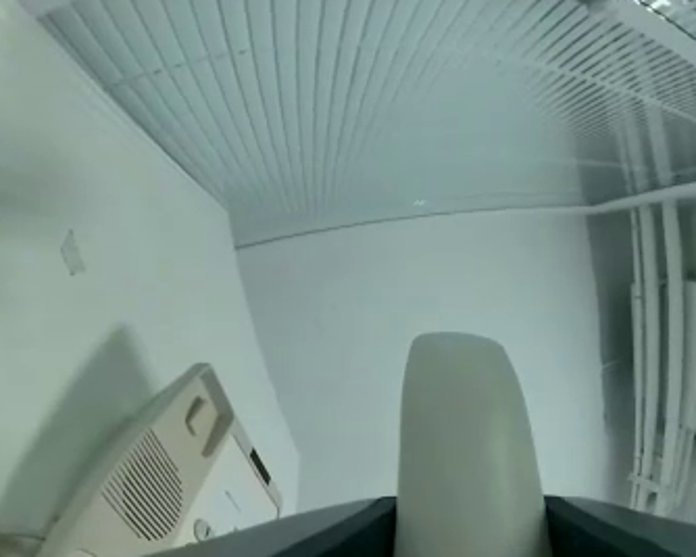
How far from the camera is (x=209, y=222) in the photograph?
2.064 ft

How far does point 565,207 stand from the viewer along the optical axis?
1.421 metres

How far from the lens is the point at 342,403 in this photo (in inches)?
50.09

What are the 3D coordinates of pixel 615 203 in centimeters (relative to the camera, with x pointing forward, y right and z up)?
(130.7, 138.6, 49.6)

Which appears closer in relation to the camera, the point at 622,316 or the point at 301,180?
the point at 301,180

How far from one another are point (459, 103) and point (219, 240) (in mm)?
508

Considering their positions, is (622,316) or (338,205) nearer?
(338,205)

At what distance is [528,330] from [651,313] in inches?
34.35

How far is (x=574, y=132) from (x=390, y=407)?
1.204 meters

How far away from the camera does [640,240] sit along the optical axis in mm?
1337

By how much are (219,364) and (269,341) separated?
2.544 ft

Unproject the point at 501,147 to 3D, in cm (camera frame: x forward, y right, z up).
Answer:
(67.0, 33.0, 32.4)

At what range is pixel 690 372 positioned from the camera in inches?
40.39

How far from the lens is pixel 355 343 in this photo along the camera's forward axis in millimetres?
1286

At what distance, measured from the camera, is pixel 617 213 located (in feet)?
5.208

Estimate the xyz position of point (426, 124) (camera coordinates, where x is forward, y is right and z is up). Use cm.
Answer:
(55.2, 12.3, 28.2)

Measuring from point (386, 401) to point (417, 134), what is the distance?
1.062m

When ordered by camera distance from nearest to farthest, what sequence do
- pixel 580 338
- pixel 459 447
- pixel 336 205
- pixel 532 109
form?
pixel 459 447 < pixel 532 109 < pixel 336 205 < pixel 580 338

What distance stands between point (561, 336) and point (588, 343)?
0.276 meters

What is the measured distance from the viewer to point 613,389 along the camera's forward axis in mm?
1534

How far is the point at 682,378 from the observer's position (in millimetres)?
1080

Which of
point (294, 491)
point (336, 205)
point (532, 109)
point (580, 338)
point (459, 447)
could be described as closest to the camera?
point (459, 447)

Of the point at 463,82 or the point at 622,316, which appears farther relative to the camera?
the point at 622,316
